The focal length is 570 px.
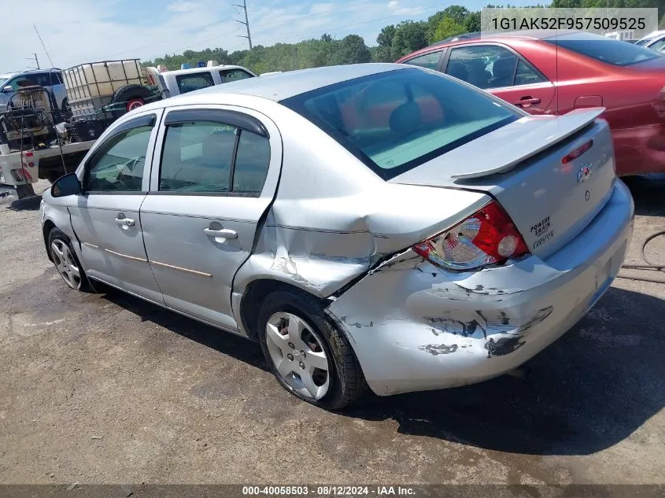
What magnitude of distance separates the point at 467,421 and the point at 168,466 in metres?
1.47

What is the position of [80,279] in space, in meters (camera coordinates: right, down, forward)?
(-2.23, 0.27, 5.00)

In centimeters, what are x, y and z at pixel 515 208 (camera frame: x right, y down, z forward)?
(73, -16, 225)

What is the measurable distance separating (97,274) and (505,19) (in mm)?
7674

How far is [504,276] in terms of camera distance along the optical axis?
2197 mm

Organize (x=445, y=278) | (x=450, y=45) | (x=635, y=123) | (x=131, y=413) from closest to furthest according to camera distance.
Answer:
(x=445, y=278)
(x=131, y=413)
(x=635, y=123)
(x=450, y=45)

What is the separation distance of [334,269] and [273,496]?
1032 mm

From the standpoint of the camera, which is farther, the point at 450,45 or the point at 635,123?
the point at 450,45

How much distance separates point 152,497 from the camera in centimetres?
257

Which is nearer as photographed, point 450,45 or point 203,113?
point 203,113

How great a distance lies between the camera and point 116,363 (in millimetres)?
3854

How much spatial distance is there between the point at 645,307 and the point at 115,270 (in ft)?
11.9

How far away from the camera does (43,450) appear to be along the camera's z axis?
119 inches

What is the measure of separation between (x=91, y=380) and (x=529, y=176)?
2.97 meters

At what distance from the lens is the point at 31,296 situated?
539 centimetres

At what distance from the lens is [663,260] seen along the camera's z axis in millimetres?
4148

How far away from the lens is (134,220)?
144 inches

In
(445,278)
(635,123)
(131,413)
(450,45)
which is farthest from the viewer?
(450,45)

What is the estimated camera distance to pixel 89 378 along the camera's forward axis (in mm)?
3701

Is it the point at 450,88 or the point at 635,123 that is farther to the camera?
the point at 635,123

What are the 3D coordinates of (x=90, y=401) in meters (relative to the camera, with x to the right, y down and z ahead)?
(-1.47, 0.93, 3.43)

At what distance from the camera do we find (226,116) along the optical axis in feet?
10.2

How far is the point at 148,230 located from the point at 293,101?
4.33 ft
